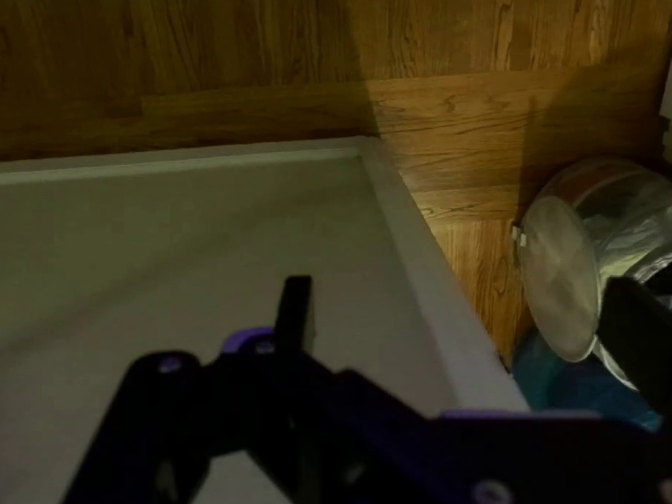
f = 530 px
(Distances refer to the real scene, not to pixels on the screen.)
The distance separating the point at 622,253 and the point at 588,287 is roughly 0.11 meters.
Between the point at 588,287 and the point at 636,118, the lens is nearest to the point at 588,287.
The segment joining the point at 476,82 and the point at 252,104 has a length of 0.60 meters.
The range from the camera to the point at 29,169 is 1.31 meters.
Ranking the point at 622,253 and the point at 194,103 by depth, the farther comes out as the point at 194,103.
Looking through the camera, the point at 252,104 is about 1.40 meters away.
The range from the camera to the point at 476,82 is 1.42 meters.
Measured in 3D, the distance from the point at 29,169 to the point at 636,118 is 1.62 meters.
